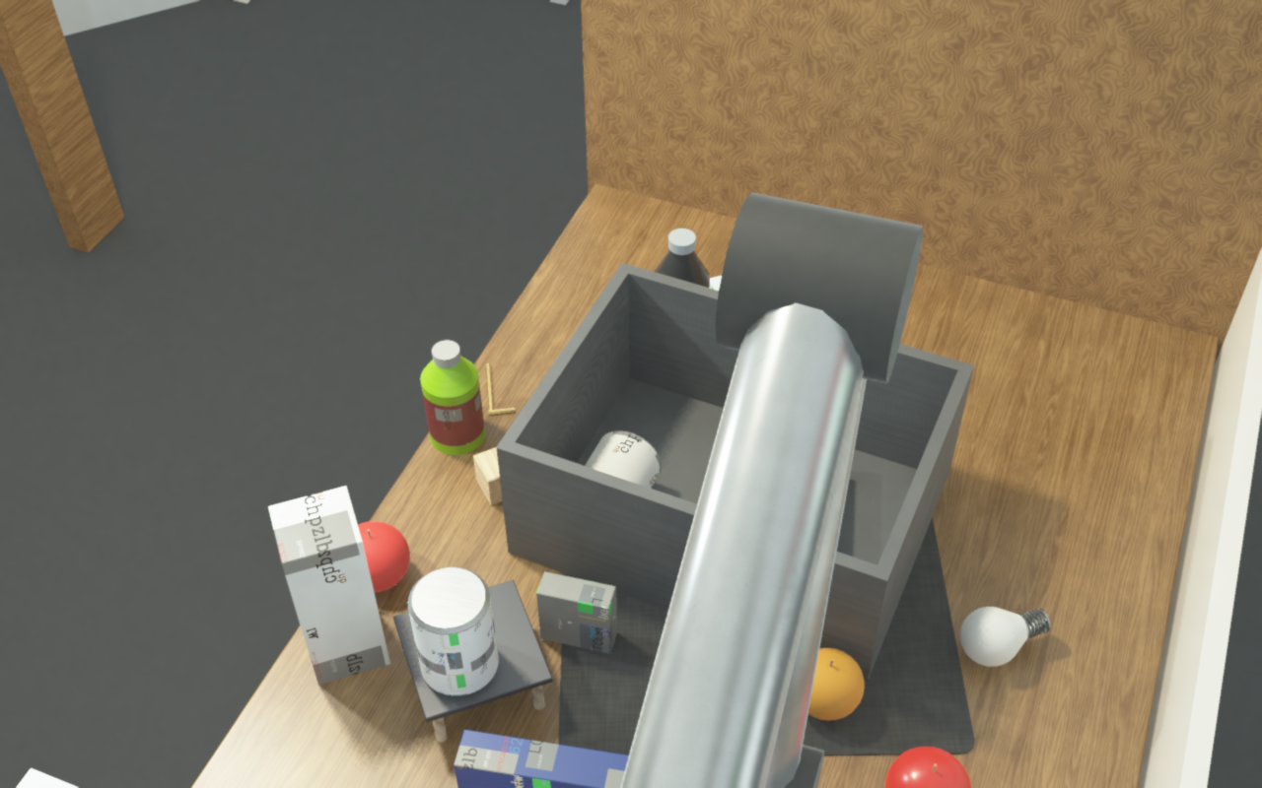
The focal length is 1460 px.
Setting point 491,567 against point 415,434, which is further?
point 415,434

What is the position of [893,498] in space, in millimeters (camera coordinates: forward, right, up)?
(1603, 288, -115)

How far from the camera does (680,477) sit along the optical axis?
1627 mm

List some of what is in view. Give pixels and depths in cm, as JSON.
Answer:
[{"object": "bulb", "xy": [1000, 633], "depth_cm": 142.1}, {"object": "box", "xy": [330, 584], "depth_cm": 134.9}]

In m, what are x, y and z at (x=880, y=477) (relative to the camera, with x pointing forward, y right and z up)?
(1.624, 0.278, -0.093)

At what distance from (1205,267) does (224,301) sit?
181.2 cm

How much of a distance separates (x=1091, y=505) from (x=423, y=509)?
734 millimetres

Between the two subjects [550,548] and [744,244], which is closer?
[744,244]

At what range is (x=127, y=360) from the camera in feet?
8.830

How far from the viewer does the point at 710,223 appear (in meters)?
1.938

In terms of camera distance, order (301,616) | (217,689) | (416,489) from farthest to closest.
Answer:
1. (217,689)
2. (416,489)
3. (301,616)

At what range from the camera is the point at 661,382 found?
5.625 feet

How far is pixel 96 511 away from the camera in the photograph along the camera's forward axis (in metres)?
2.444

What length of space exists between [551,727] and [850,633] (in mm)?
303

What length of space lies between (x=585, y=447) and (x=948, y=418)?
420mm

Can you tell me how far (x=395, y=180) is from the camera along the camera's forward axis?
3051mm

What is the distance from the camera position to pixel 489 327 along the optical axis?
2.743 meters

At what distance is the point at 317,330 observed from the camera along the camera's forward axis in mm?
2741
